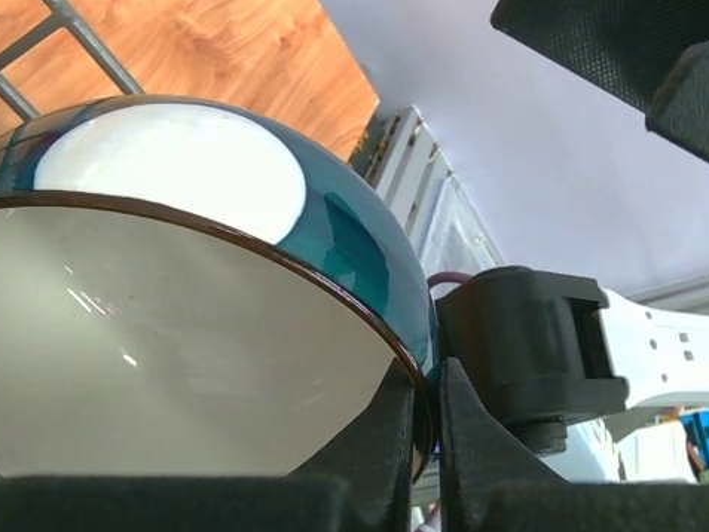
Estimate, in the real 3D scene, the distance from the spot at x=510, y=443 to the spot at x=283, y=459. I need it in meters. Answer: Approx. 0.102 m
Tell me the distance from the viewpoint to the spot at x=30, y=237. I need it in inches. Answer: Approx. 5.9 in
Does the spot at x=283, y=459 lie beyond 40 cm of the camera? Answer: No
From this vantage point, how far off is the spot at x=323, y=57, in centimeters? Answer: Approx. 47.3 cm
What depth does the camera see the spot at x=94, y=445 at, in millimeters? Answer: Approx. 173 mm
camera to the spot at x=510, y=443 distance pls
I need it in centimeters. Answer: Approx. 8.9 cm
